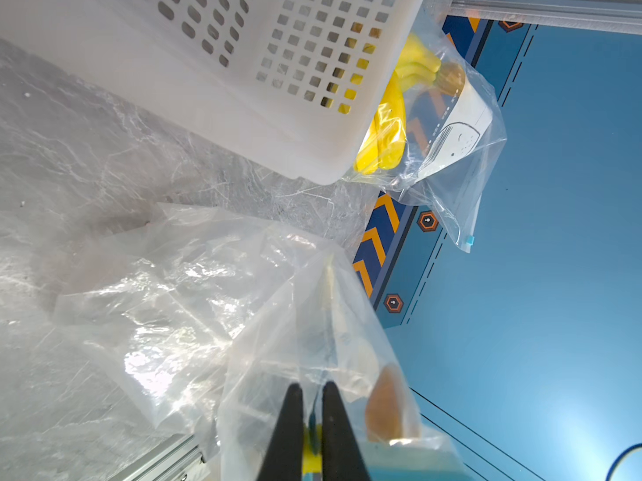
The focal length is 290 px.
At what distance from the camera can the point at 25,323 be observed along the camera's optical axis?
0.577 feet

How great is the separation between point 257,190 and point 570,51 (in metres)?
0.628

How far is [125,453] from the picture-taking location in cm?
29.8

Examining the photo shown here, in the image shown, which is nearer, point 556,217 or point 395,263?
point 556,217

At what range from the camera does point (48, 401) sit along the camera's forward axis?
0.684 feet

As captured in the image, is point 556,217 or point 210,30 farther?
point 556,217

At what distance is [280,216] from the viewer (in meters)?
0.360

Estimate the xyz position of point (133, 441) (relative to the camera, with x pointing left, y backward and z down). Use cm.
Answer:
(19.1, -30.0, 19.1)

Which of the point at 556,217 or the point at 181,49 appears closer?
the point at 181,49

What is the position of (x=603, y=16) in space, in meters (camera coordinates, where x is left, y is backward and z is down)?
(-0.477, -0.500, -0.356)

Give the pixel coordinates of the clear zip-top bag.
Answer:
(312, 319)

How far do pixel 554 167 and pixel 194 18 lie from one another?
632 millimetres

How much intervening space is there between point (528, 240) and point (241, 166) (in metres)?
0.570

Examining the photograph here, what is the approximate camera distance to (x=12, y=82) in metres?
0.131

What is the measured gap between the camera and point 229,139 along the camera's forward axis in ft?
0.380

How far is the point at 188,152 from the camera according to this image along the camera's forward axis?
0.220m

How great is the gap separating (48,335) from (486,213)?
0.675m

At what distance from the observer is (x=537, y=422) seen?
0.588m
